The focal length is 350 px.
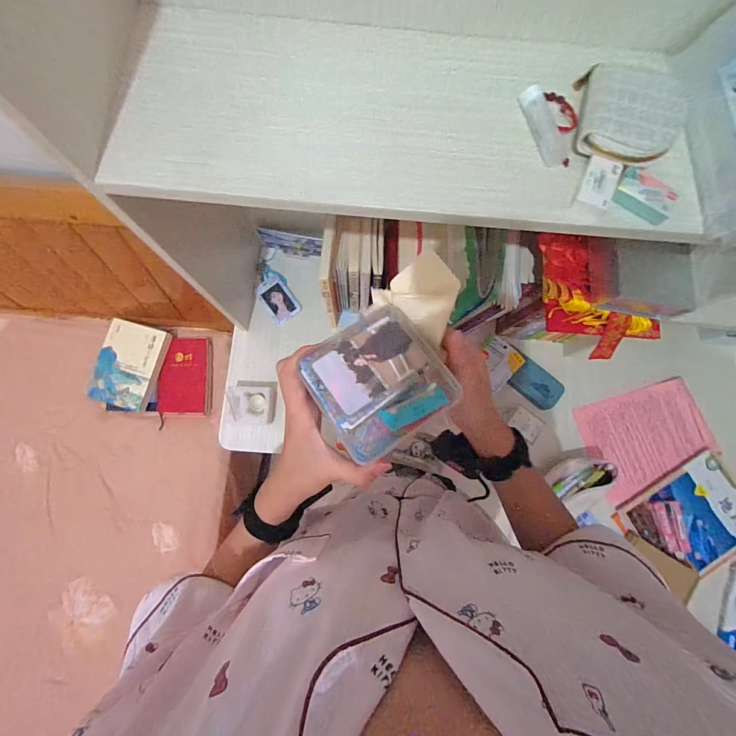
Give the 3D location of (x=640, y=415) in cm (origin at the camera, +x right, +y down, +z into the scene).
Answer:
(61.1, 10.5, 80.1)

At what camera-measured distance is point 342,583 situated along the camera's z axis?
0.26 meters

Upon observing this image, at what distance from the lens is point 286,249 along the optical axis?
0.84m

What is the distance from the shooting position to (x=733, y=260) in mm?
459

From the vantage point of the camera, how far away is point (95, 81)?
0.32 meters

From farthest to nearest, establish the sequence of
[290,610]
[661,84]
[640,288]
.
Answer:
1. [640,288]
2. [661,84]
3. [290,610]

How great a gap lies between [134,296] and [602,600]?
1.11 meters

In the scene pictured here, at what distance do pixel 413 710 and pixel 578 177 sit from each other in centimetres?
43.6

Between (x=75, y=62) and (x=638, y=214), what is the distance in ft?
1.74

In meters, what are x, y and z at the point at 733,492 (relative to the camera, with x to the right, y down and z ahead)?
(0.755, 0.256, 0.741)

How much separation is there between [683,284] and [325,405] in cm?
56.2

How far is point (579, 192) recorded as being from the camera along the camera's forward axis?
1.123 ft

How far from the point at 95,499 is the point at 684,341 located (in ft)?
5.30

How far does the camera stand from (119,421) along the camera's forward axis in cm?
101.6

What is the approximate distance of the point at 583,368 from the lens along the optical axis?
0.80 meters

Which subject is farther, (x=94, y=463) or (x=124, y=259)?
(x=94, y=463)

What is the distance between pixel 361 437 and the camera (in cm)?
29.9

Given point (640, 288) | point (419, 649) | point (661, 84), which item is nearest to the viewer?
point (419, 649)

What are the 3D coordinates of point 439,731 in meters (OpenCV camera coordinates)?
(0.035, 0.182, 0.178)

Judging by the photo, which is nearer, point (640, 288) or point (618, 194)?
point (618, 194)

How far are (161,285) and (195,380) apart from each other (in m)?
0.28

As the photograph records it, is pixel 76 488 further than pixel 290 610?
Yes

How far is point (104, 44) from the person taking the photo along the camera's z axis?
32.0cm
